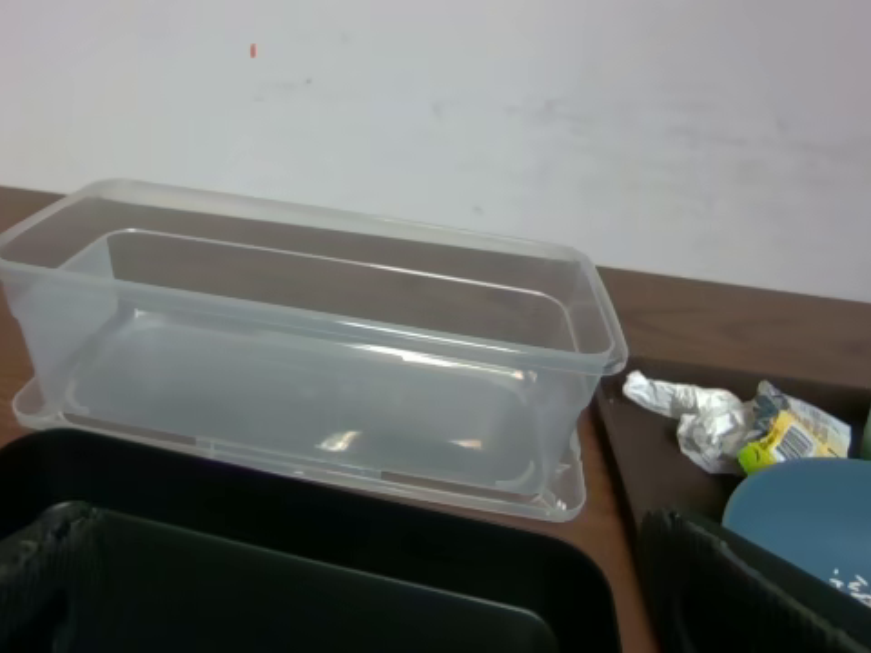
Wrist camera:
Suppose the arm on whichever side of the frame is closer handles the light-blue bowl seen at (848, 516). Is that the right-side arm? Yes
In a vertically flipped version of this photo, is the light-blue bowl seen at (848, 516) on the right or left? Right
